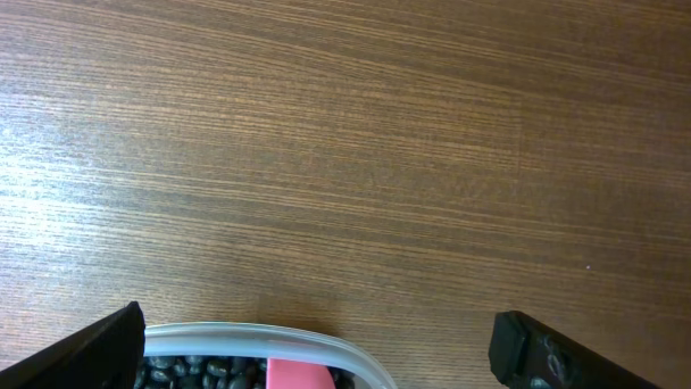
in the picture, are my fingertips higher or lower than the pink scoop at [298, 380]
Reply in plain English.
The fingertips are higher in the picture.

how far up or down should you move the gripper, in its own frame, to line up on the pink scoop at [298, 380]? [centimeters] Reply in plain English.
Relative to where the jaws point in the wrist view, the pink scoop at [298, 380] is 8.0 cm down.

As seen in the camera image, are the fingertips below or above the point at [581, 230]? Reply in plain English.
In the camera image, the fingertips are below the point at [581, 230].

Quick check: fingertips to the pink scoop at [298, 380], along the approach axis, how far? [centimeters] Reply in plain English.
The forward distance from the fingertips along the approach axis to the pink scoop at [298, 380] is 4.8 cm.

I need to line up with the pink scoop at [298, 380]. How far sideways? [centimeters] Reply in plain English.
The lateral move that lines the hand up with the pink scoop at [298, 380] is 1.2 cm left.

